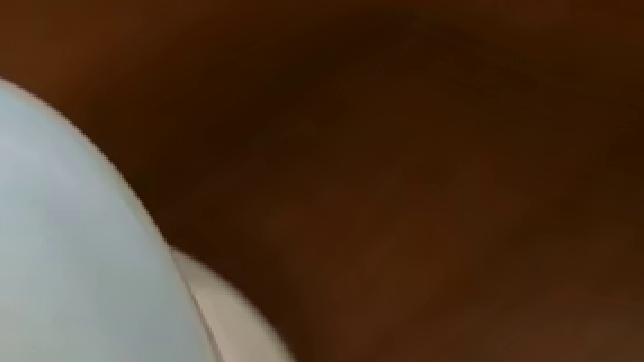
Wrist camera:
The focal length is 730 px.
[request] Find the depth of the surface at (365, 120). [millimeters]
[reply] 269 millimeters or so.
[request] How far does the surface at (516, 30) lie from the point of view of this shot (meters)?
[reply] Its depth is about 0.279 meters.
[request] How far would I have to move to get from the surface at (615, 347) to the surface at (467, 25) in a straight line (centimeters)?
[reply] I'd say 12.5 centimeters.
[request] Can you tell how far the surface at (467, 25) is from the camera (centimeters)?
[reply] Around 27.9 centimeters.
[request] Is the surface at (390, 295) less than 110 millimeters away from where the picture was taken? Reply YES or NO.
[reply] NO.
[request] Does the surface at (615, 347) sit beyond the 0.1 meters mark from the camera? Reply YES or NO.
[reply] YES.
